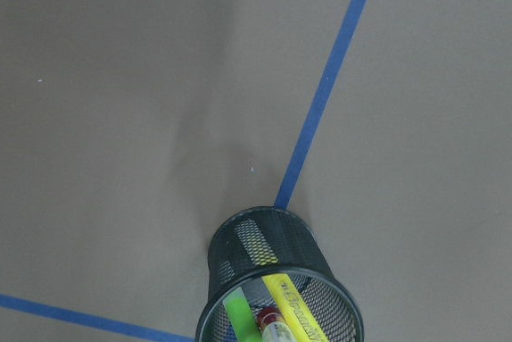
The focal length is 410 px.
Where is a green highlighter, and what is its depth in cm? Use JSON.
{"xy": [236, 305], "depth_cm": 23.1}
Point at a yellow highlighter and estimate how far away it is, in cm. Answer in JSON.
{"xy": [309, 335], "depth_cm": 19.7}
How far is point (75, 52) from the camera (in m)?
0.271
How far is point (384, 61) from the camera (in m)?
0.290
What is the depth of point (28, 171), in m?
0.286
